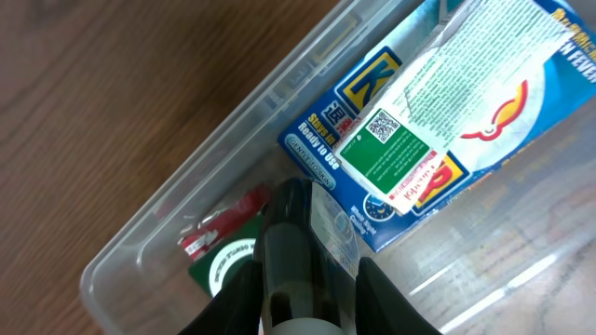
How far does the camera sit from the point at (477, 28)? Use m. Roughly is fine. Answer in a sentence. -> Seen from the camera, the point at (477, 28) lies at a depth of 0.15 m.
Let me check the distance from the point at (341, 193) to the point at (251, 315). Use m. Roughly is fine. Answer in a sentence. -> The direct distance between the point at (341, 193) and the point at (251, 315) works out to 0.12 m.
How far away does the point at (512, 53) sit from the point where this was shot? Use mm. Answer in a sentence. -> Relative to the camera, the point at (512, 53) sits at a depth of 143 mm.
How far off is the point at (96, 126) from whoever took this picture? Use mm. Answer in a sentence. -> From the lens, the point at (96, 126) is about 254 mm away.
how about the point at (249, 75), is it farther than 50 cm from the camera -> nope
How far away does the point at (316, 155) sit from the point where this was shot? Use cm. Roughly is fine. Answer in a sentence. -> Relative to the camera, the point at (316, 155) sits at a depth of 19 cm.
